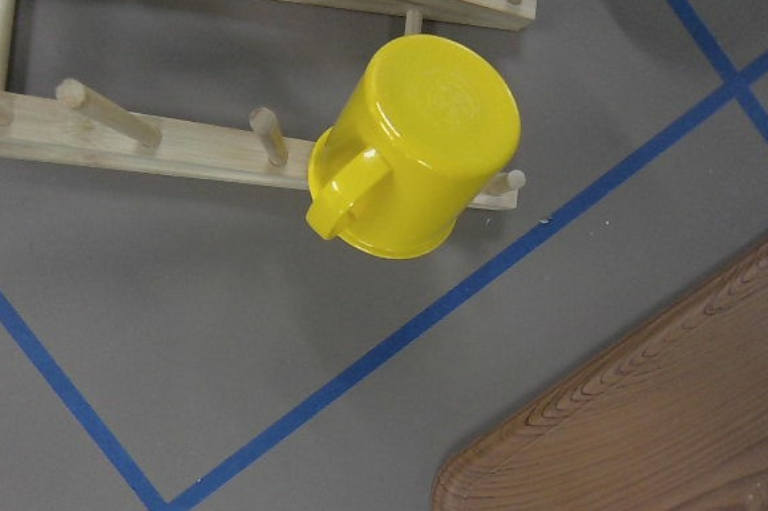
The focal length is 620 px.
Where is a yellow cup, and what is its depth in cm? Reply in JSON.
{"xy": [428, 126], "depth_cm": 22.7}
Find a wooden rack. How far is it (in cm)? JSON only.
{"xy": [77, 129], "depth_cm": 25.8}
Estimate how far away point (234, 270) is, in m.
0.334
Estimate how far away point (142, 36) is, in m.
0.330
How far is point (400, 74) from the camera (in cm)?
23.1
